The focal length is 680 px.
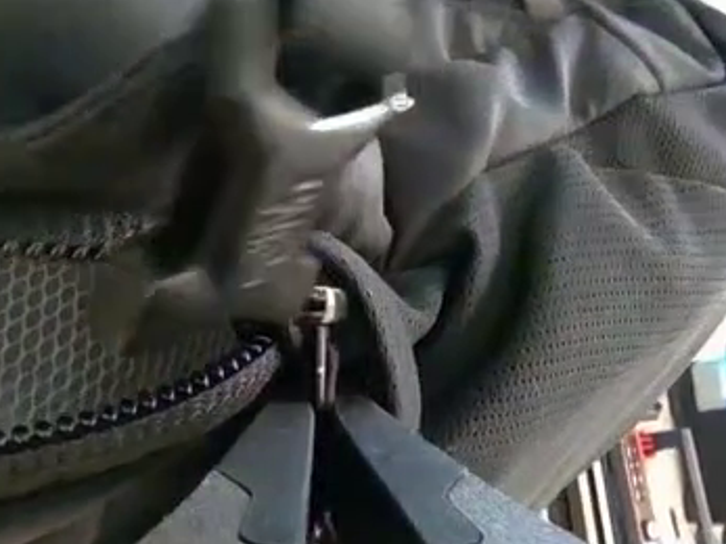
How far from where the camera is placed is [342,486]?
8.7 centimetres

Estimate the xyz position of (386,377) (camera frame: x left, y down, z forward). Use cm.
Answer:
(-0.4, 1.9, 12.1)

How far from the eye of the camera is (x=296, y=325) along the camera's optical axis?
11.8cm

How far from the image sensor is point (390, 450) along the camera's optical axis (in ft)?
0.262

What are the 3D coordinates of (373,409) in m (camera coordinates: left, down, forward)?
(-0.001, 0.019, 0.095)

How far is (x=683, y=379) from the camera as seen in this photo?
7.603 feet

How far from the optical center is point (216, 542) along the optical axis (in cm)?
5.8

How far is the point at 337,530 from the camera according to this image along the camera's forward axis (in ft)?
0.296

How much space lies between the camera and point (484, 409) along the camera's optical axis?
0.155 meters

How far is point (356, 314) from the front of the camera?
12.1 cm

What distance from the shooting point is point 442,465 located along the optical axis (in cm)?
7.7
